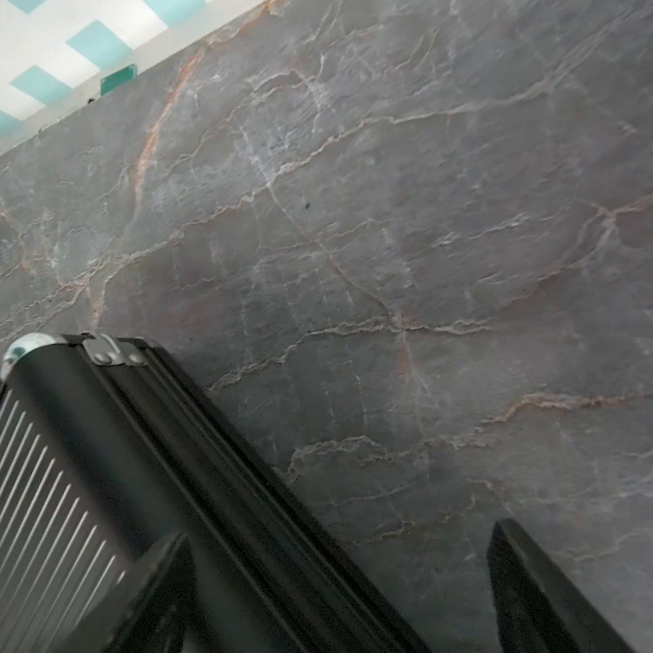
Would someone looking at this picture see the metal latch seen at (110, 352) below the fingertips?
No.

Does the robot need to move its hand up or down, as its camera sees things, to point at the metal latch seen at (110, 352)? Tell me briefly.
Up, in the camera frame.

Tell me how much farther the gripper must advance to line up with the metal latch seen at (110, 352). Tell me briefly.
6.0 cm more.

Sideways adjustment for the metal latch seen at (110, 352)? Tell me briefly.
About 7.8 cm left, I think.

